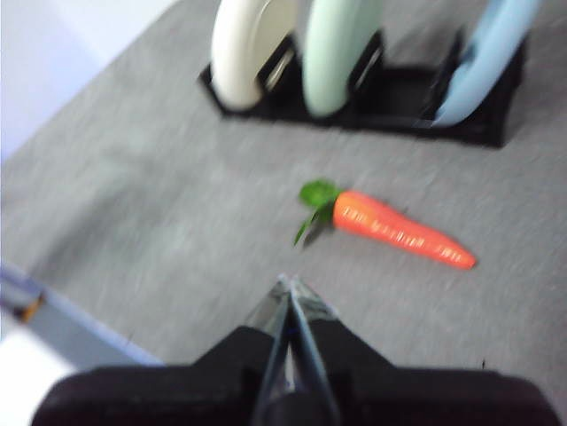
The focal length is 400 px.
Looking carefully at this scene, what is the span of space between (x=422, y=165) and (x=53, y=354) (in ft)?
1.55

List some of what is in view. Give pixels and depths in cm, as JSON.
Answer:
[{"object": "carrot", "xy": [402, 231], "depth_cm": 38.2}]

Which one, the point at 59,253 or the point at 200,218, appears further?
the point at 59,253

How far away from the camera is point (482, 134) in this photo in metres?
0.42

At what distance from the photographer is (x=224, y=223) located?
1.619ft

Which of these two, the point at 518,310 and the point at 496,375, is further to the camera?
the point at 518,310

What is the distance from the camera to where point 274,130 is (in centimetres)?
56.9

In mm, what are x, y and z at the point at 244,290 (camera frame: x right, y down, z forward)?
(-49, 85, 427)

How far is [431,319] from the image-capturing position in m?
0.35

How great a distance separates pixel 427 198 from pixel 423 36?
0.961ft

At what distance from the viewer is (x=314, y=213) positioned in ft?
1.39

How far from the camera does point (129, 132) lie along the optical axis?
691 mm

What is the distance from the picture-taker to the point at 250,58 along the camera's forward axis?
1.611ft

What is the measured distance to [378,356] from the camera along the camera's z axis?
0.275 feet

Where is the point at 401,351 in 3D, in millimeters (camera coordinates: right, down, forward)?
(95, 119, 341)

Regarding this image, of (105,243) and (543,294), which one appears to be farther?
(105,243)

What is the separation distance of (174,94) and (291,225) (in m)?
0.40

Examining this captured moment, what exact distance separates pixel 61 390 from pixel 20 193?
0.77 m
